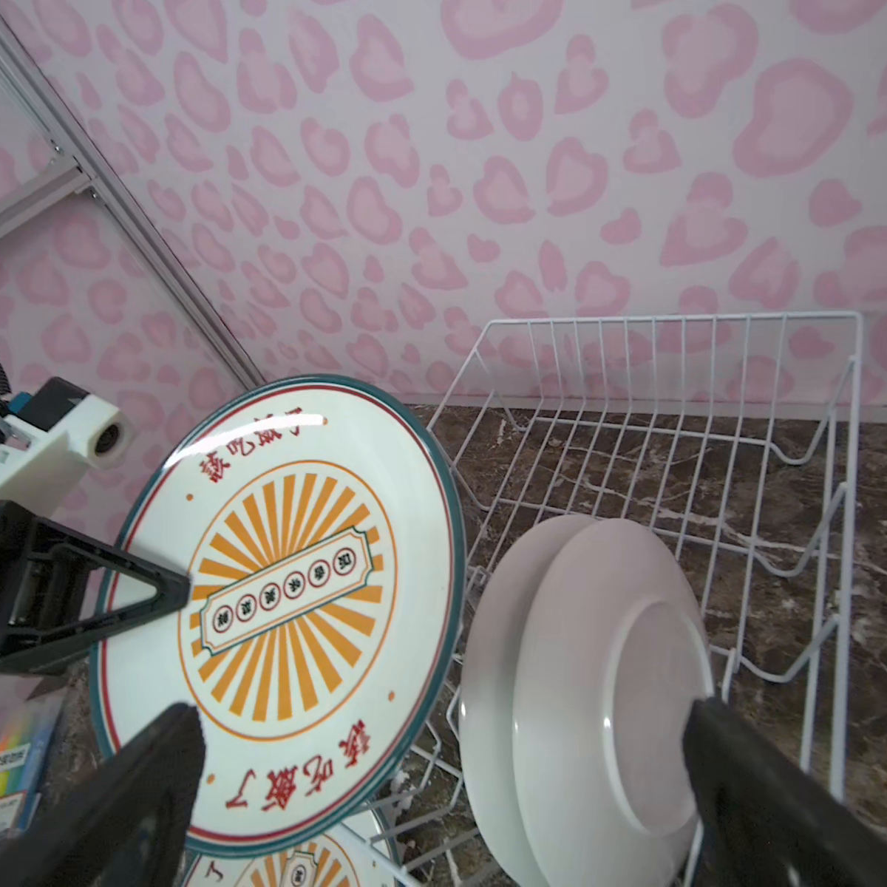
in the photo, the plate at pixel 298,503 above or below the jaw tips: Above.
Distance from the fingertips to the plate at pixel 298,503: 7.1in.
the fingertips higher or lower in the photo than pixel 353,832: Higher.
